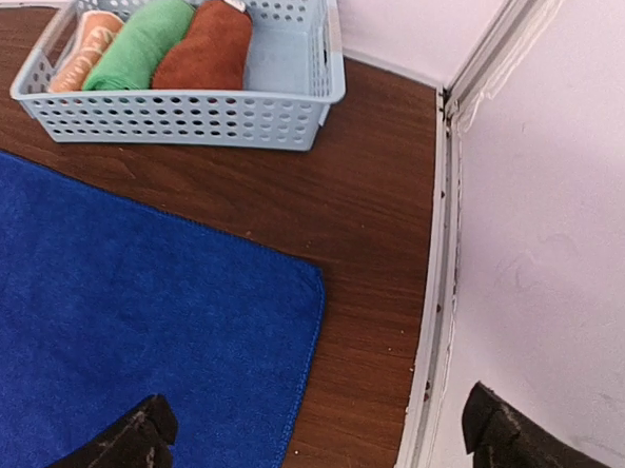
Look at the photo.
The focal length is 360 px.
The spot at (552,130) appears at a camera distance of 24.7 centimetres.
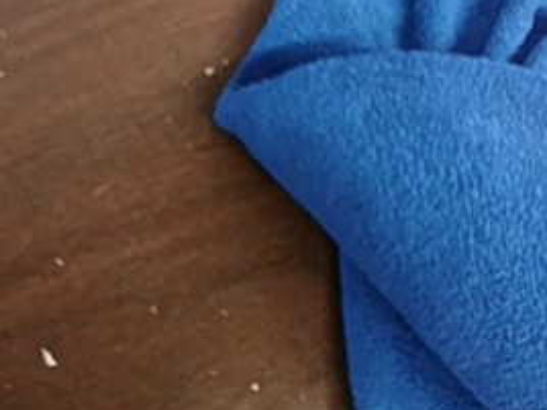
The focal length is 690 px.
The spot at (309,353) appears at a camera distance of 17.5 centimetres.
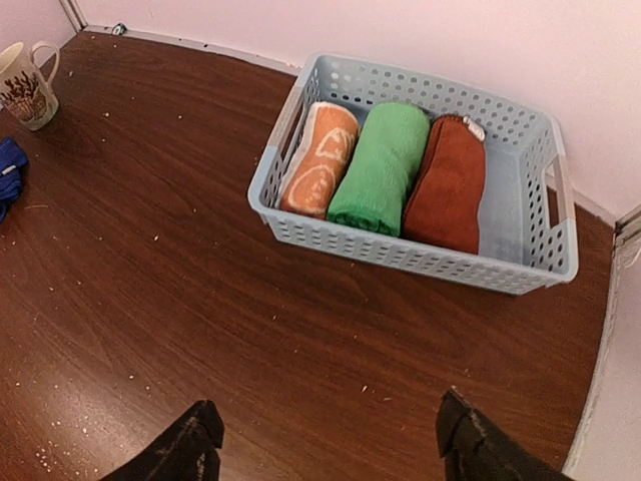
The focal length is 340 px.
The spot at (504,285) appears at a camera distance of 29.6 centimetres.
